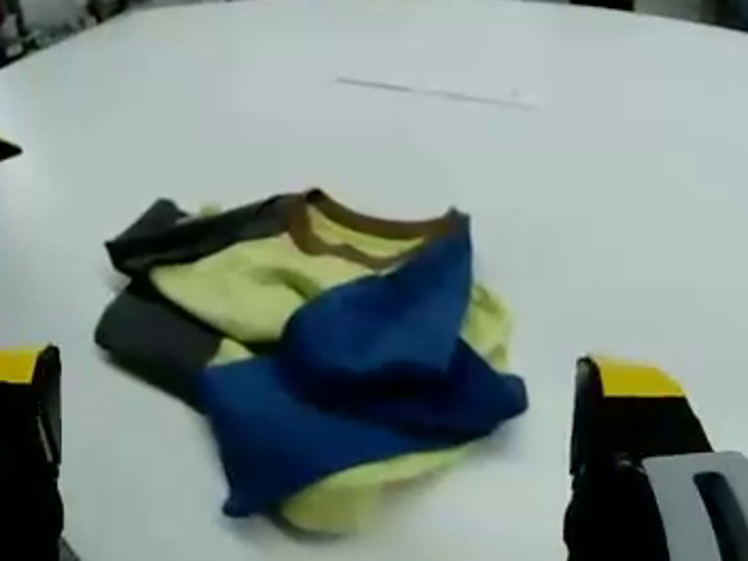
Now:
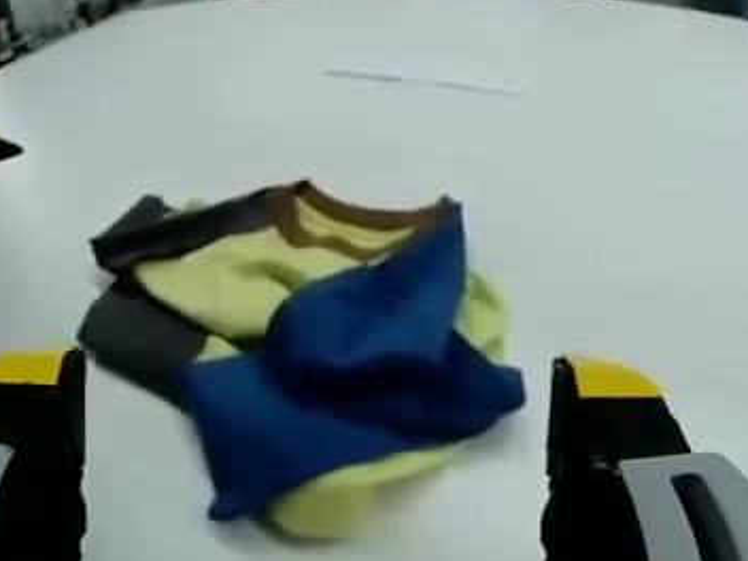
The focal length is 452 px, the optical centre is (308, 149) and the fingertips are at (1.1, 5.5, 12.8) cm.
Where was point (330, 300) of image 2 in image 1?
[343, 307]
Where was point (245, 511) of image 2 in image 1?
[258, 508]
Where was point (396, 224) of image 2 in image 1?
[406, 234]
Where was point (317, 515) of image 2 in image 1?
[327, 512]
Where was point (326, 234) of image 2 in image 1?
[338, 243]
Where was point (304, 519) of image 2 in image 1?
[315, 516]
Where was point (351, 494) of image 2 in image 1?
[360, 492]
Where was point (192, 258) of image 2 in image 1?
[206, 263]
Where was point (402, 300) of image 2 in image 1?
[412, 309]
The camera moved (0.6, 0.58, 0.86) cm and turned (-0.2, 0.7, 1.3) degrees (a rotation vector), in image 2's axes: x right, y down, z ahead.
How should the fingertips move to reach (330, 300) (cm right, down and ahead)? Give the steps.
In image 1: (343, 307)
Lens distortion: too large to triangulate
Estimated depth ≈ 20.4 cm
Right of the camera ≈ 1.1 cm
Down from the camera ≈ 7.1 cm
Offset = (right, down, depth) - fingertips = (1.1, 7.1, 20.4) - (1.1, 5.5, 12.8) = (0.0, 1.6, 7.6) cm
Is that point where the fingertips would close? no
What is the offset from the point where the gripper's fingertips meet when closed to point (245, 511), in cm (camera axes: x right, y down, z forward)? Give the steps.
In image 1: (258, 508)
Lens distortion: too large to triangulate
Estimated depth ≈ 14.2 cm
Right of the camera ≈ -2.6 cm
Down from the camera ≈ 15.0 cm
Offset = (right, down, depth) - fingertips = (-2.6, 15.0, 14.2) - (1.1, 5.5, 12.8) = (-3.7, 9.5, 1.4) cm
Is that point where the fingertips would close? no
